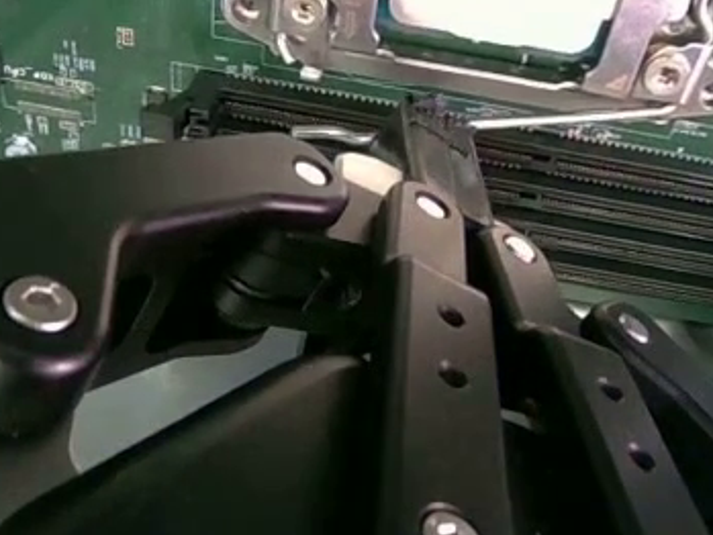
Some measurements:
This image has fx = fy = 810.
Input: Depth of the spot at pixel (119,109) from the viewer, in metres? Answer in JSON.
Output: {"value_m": 0.178}
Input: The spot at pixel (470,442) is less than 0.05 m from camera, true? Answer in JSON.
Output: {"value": false}
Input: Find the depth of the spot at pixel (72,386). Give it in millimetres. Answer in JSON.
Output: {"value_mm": 73}
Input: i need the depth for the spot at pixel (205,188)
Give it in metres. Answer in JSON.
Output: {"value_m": 0.101}
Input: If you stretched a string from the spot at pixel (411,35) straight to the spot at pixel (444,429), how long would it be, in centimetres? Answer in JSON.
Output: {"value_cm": 9.6}
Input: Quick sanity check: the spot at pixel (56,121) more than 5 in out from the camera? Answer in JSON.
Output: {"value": true}
